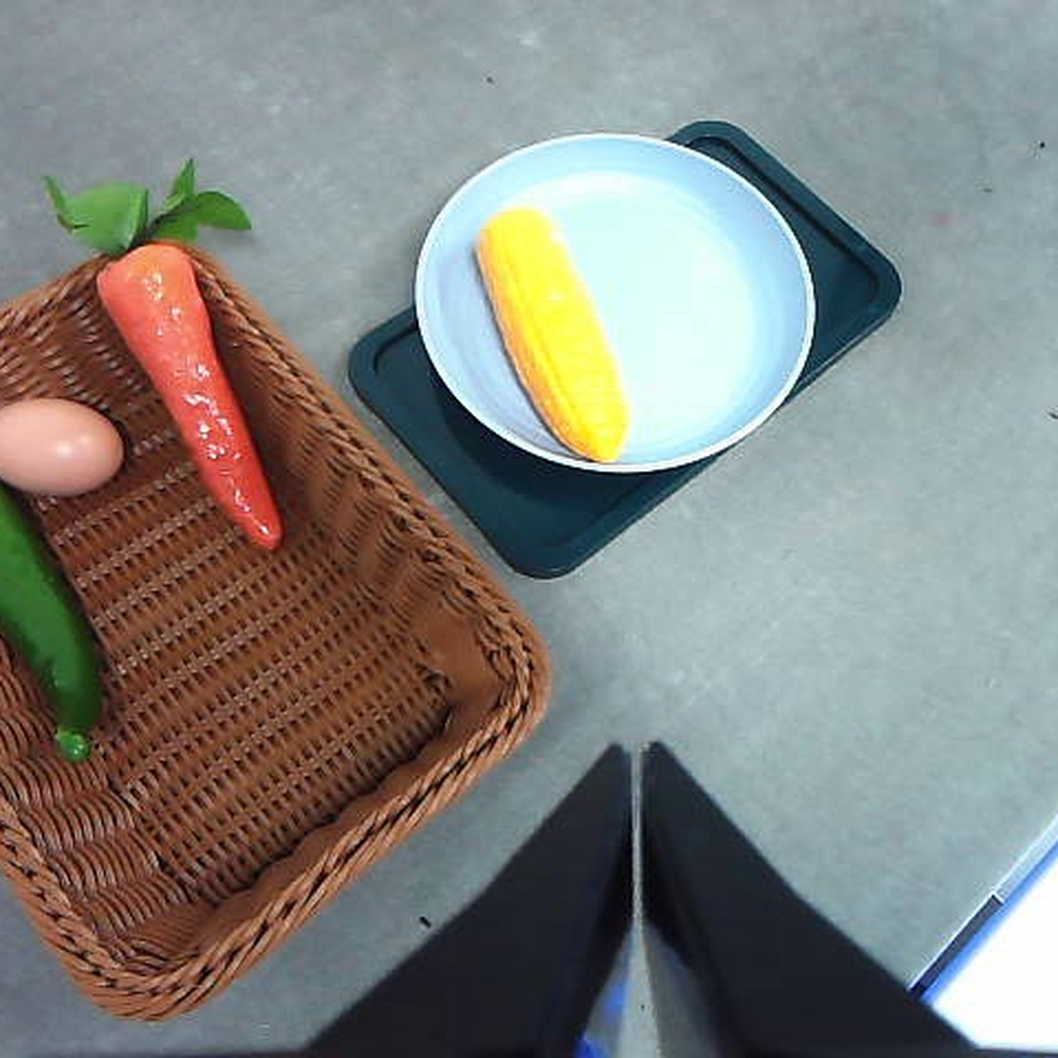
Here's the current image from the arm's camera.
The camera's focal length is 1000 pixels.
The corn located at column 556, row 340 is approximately 0.049 m in width.
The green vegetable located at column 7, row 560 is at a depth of 0.424 m.
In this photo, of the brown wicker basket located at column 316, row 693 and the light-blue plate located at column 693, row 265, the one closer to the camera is the brown wicker basket.
